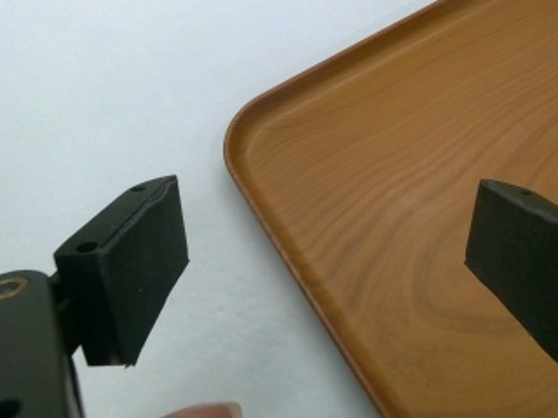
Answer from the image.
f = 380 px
### Check: pixel [407, 157] nearer than 9 cm to camera?
Nope

### Could you estimate how far pixel [142, 166] is from the camera in cm? Tell me briefly.
20.3 cm from the camera.

### Can you tell how far pixel [79, 185] is from the camera in cm? Tell me briefly.
About 20.4 cm from the camera.

### How far off is pixel [204, 37] from whoever took this picture in cm? Tell me briefly.
Roughly 24.1 cm from the viewpoint.

### Which is nearer to the camera, would you say: pixel [13, 49] or pixel [316, 215]? Tell me briefly.
Closer: pixel [316, 215]

### At what distance from the camera does pixel [61, 293] appear in cm? Tell me briefly.
About 7.4 cm from the camera.

